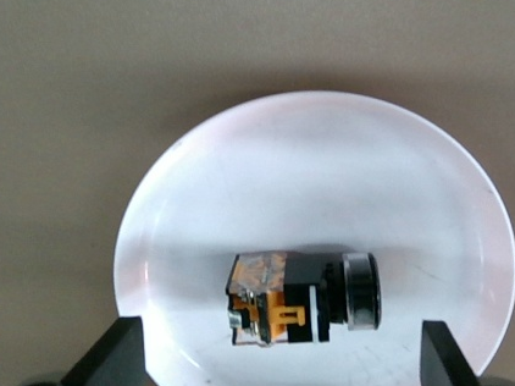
Along the viewing direction, how far away is the shallow round pink plate @ (289, 158)? Answer in millimetres.
Answer: Maybe 217 mm.
